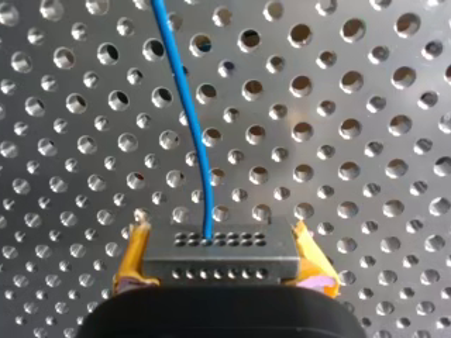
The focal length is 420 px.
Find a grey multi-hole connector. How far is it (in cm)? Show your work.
Position in the image: (250, 254)
Edges: (145, 253), (296, 253)
Apparent size = 296 - 145 = 151 px
True size ≈ 4.0 cm
Depth = focal length × true size / apparent size = 420 × 4.0 / 151 = 11.1 cm
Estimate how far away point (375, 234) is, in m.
0.204
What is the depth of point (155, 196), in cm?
21.1
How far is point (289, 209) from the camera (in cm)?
20.4
